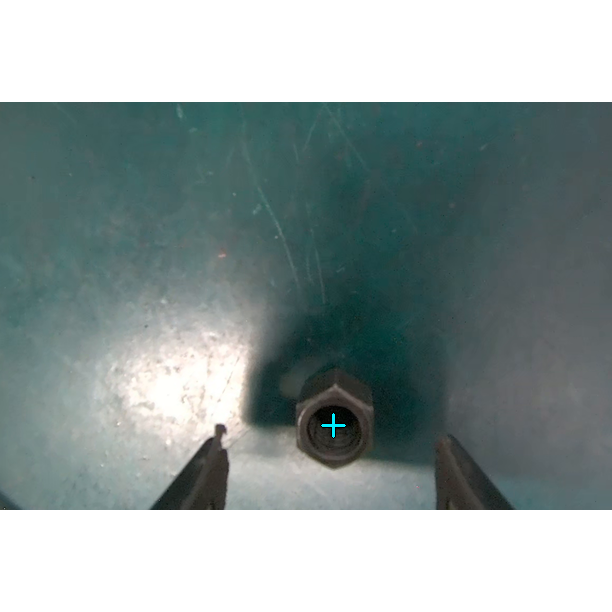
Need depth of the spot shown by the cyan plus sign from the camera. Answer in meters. About 0.106 metres.
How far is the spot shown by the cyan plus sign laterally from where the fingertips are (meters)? Right: 0.003 metres.
